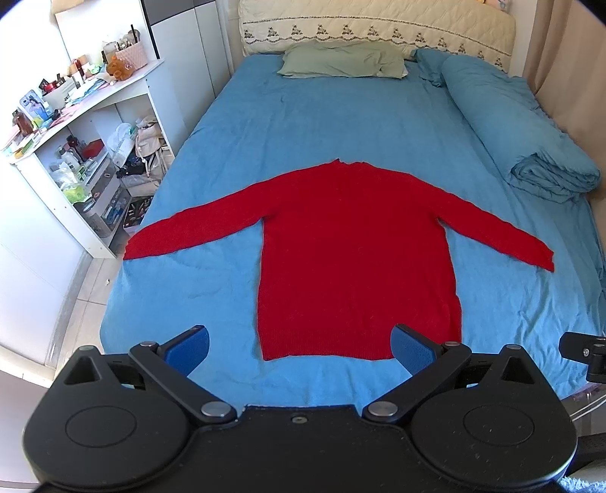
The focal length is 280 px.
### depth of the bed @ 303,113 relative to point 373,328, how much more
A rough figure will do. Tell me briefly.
45 centimetres behind.

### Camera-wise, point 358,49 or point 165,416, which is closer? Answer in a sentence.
Point 165,416 sits closer.

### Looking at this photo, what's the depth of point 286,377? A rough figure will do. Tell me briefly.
Looks like 50 centimetres.

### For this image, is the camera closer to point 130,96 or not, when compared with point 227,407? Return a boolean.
false

